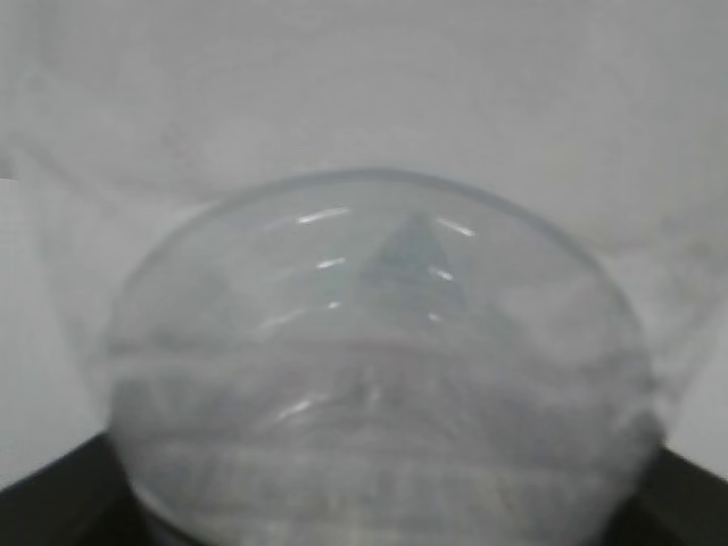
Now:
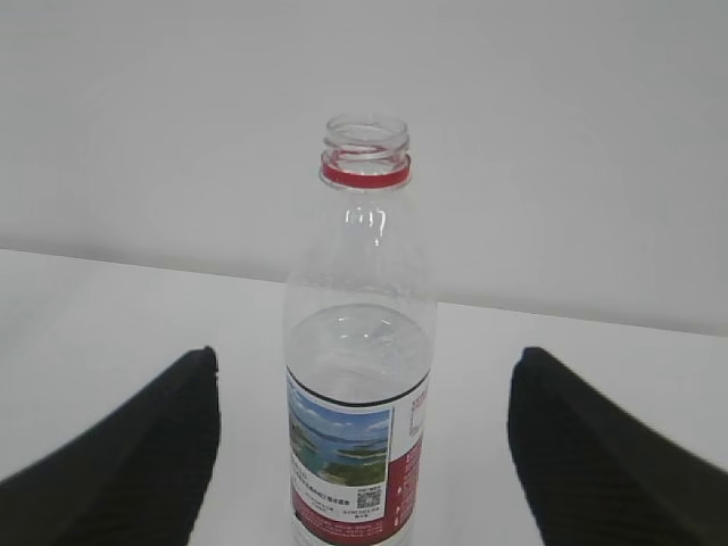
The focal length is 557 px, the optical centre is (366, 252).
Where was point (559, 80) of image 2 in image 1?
out of view
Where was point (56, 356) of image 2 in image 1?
out of view
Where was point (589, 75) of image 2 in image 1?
out of view
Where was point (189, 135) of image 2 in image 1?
out of view
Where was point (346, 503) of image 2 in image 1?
out of view
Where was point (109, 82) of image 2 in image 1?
out of view
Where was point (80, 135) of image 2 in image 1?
out of view
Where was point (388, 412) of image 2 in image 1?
out of view
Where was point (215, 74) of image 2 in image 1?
out of view
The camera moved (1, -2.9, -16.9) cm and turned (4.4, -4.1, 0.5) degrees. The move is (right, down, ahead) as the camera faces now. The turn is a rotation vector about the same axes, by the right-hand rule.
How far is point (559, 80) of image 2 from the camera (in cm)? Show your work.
Match in image 1: out of view, so can't triangulate
Estimated depth: about 40.5 cm
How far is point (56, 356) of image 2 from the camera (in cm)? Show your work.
Match in image 1: out of view, so can't triangulate
Estimated depth: about 41.9 cm
